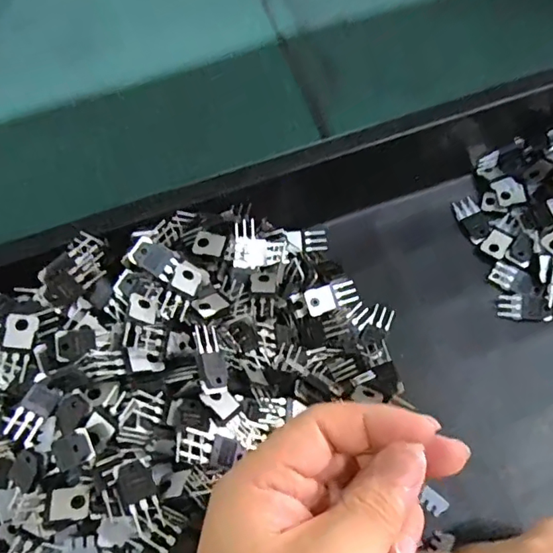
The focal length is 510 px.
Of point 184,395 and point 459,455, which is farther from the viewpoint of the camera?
point 184,395

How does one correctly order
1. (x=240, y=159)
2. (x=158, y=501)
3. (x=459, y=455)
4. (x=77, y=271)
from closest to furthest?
(x=459, y=455), (x=158, y=501), (x=77, y=271), (x=240, y=159)

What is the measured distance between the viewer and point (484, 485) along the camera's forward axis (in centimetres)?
29.2

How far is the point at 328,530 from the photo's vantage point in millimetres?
167

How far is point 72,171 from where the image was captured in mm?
402

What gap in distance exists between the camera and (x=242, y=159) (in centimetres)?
41.0

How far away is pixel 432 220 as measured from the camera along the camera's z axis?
362 mm

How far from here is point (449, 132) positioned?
37.9cm

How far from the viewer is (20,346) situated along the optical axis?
26.5cm

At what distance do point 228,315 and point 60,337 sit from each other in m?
0.087

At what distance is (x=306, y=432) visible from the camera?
0.626 ft

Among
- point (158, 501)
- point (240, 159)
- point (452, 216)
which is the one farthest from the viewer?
point (240, 159)

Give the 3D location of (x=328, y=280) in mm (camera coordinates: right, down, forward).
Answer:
(34, 3, 328)

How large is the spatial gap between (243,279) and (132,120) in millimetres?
212

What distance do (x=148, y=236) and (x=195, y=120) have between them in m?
0.180

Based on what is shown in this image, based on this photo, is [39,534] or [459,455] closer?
[459,455]

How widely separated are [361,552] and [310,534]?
1.7 cm

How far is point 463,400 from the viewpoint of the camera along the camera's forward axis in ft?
1.039

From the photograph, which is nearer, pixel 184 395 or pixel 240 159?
pixel 184 395

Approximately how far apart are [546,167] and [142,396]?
0.299m

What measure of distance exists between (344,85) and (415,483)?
0.321 m

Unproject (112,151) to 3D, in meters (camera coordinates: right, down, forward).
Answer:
(-0.133, -0.101, 0.416)

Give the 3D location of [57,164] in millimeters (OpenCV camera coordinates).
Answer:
(-175, -89, 409)
